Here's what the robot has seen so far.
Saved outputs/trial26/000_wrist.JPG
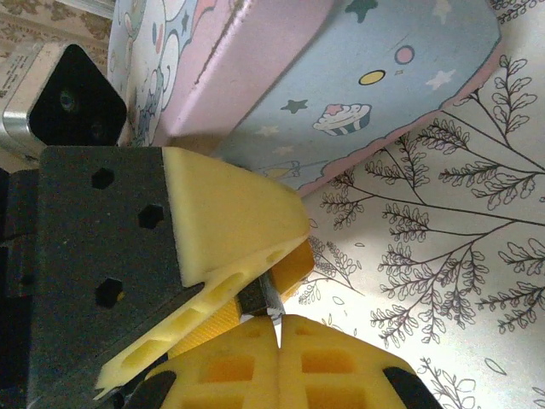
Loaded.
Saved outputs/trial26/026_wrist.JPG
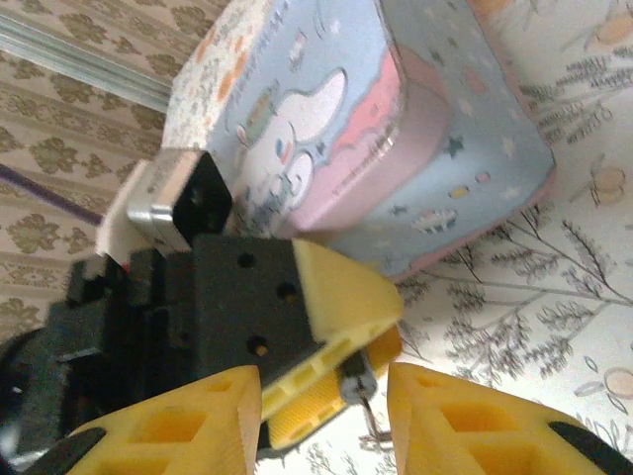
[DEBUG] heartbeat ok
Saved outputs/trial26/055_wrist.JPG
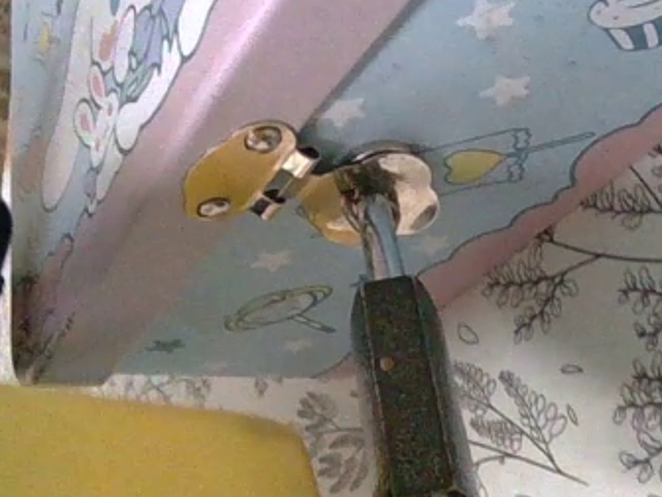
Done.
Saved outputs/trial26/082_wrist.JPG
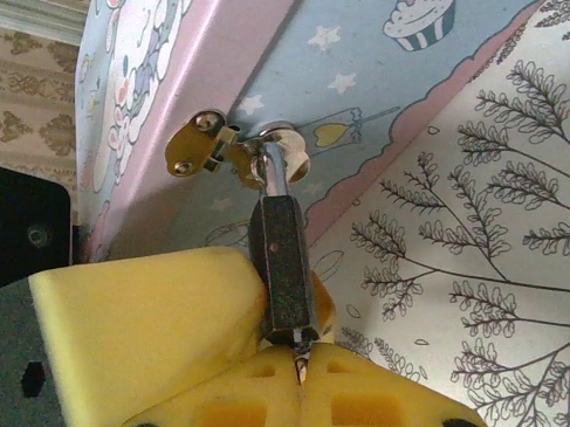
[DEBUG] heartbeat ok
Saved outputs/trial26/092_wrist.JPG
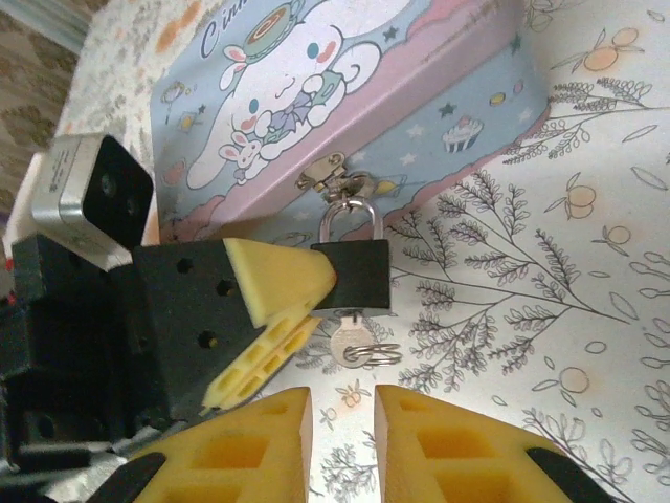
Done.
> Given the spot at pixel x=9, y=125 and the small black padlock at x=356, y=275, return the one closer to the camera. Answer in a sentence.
Looking at the spot at pixel x=9, y=125 and the small black padlock at x=356, y=275, what sits nearer the lens is the small black padlock at x=356, y=275.
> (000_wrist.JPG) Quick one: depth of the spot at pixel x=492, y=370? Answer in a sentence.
Relative to the camera, the spot at pixel x=492, y=370 sits at a depth of 9.5 centimeters.
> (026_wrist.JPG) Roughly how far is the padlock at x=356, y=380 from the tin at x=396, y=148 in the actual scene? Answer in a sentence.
distance from the padlock at x=356, y=380 to the tin at x=396, y=148 is roughly 7.7 centimeters
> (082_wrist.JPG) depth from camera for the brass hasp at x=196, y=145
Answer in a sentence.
The depth of the brass hasp at x=196, y=145 is 10.7 centimeters.
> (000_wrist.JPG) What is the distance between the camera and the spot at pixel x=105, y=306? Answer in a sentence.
As far as I can tell, the spot at pixel x=105, y=306 is 6.6 centimeters from the camera.
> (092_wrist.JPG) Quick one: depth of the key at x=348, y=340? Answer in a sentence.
The photo places the key at x=348, y=340 at a depth of 15.2 centimeters.
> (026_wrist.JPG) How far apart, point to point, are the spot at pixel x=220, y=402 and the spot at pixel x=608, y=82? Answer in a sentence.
The distance separating the spot at pixel x=220, y=402 and the spot at pixel x=608, y=82 is roughly 17.2 centimeters.
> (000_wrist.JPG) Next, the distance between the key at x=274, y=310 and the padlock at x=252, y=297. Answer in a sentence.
Measured point to point, the key at x=274, y=310 and the padlock at x=252, y=297 are 0.8 centimeters apart.
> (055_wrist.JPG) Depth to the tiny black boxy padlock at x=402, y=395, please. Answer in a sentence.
The tiny black boxy padlock at x=402, y=395 appears at a camera distance of 9.0 centimeters.
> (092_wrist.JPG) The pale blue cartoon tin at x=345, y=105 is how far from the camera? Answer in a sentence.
Measured from the camera, the pale blue cartoon tin at x=345, y=105 is 14.4 centimeters away.
